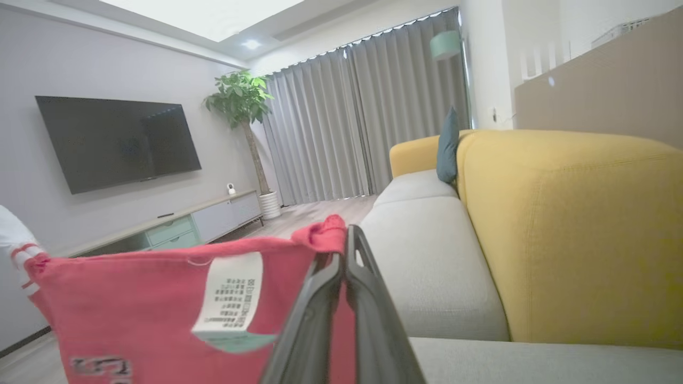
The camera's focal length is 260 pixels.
- If the photo were rotated a quarter turn clockwise, would the blue cushion near (448, 144) end up nearer the top or bottom?
= bottom
- Looking at a see-through print of this image from behind, is the plant to the right or left of the TV?
= left
- If a crop box centered on the plant were slid until it was centered on the TV, would it slide left or right?
= left
